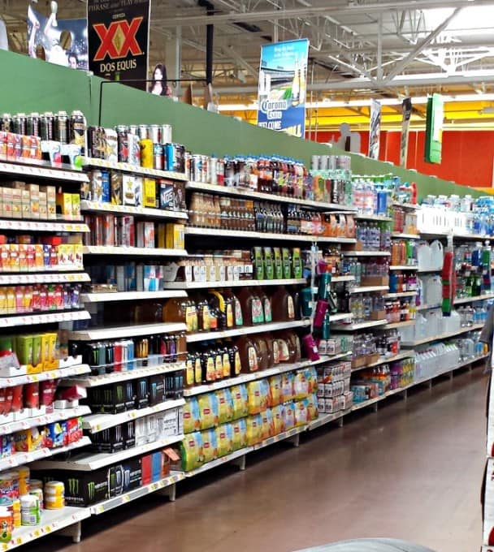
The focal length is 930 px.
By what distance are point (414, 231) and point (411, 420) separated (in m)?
2.95

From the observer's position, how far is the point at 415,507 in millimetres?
6492

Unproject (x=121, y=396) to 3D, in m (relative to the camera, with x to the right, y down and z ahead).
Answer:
(-0.78, 0.75, 5.74)

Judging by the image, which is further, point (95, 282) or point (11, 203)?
point (95, 282)

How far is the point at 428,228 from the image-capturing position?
12.7 meters

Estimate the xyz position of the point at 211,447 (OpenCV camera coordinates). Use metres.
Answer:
(-0.26, 1.27, 6.81)

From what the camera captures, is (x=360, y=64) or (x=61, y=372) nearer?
(x=61, y=372)

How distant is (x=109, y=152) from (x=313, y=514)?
2744 mm

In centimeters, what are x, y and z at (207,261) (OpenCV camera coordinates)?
(-29, -10, 683)

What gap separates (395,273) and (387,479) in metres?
4.39

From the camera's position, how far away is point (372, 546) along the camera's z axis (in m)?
2.06

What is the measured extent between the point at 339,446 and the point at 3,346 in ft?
14.4

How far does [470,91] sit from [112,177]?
21494mm

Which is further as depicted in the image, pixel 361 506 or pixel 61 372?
pixel 361 506

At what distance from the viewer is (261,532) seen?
575 cm

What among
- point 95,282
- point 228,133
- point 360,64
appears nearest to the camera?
point 95,282

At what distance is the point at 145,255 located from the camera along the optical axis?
629cm

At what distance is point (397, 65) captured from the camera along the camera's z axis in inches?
698

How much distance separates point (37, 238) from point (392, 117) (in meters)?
23.5

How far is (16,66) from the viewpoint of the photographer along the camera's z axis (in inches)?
211

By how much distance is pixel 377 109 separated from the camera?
13570 millimetres

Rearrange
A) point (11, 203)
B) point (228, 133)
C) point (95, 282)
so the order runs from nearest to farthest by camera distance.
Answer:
point (11, 203) < point (95, 282) < point (228, 133)

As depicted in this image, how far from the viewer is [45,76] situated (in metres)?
5.61
